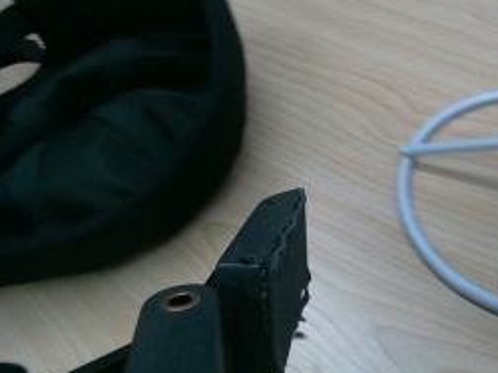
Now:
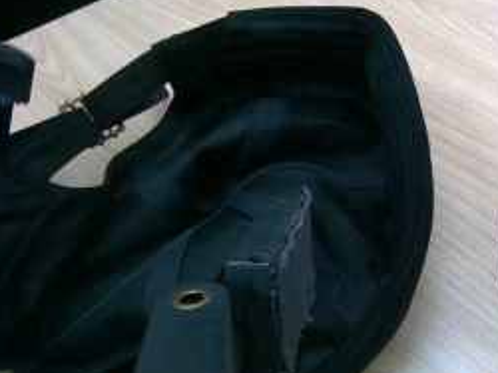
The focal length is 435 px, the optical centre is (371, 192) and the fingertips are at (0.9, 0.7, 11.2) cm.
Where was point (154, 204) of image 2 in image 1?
[22, 125]
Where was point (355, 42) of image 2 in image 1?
out of view
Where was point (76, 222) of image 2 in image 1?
out of view
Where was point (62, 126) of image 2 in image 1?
out of view
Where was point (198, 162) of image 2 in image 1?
[60, 89]
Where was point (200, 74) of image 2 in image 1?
[66, 25]
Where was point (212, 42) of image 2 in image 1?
out of view
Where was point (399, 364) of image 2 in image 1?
[230, 215]
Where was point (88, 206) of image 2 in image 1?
out of view
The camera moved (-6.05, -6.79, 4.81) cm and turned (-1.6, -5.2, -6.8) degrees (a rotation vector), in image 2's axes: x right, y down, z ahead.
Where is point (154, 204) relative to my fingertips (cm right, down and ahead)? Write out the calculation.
Same point in image 1: (22, 125)
Lens distortion: small
Without the rotation = (22, 125) rotated by (1.6, 5.2, 6.8) degrees = (91, 81)
Disparity in y = 81 - 204 = -123 px
Pixels from centre = 81 - 192 = -111 px
Depth = (focal length · move down - pixels from centre · move ahead) / disparity = (435 · (-6.79) - (-111) · 4.81) / (-123) = (-2953.65 - (-533.91)) / (-123) = -2419.74 / (-123) = 19.7 cm
Right of the camera = (x - centre x) · depth / focal length = (154 - 371) · 19.7 / 435 = -9.8 cm
Down from the camera = (y - centre y) · depth / focal length = (204 - 192) · 19.7 / 435 = 0.5 cm
From the fingertips = (right, down, depth) - fingertips = (-9.8, 0.5, 19.7) - (0.9, 0.7, 11.2) = (-10.7, -0.2, 8.5) cm
Would closing now pinch that exact spot? no
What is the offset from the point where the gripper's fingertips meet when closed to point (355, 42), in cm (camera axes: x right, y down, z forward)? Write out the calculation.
Same point in image 1: out of view, so can't triangulate
Depth ≈ 20.7 cm
Right of the camera = (x - centre x) · depth / focal length = (355 - 371) · 20.7 / 435 = -0.8 cm
Down from the camera = (y - centre y) · depth / focal length = (42 - 192) · 20.7 / 435 = -7.1 cm
From the fingertips = (right, down, depth) - fingertips = (-0.8, -7.1, 20.7) - (0.9, 0.7, 11.2) = (-1.7, -7.8, 9.5) cm
Would closing now pinch that exact spot? no
